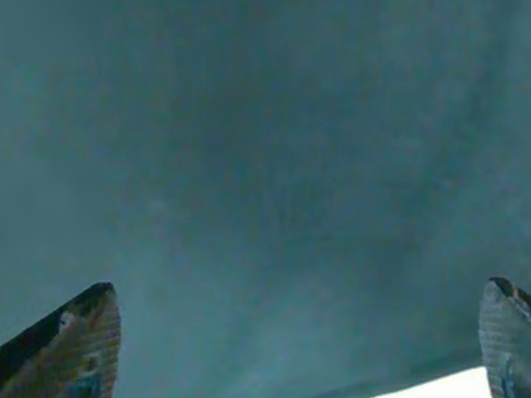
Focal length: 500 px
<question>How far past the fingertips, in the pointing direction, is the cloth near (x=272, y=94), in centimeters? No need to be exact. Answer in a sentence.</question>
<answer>Ignoring sideways offset, the cloth near (x=272, y=94) is ahead of the fingertips along the approach axis by 13 centimeters.</answer>
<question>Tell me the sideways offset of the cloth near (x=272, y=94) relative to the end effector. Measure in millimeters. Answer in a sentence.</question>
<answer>Relative to the jaws, the side-to-side position of the cloth near (x=272, y=94) is 11 millimeters left.</answer>
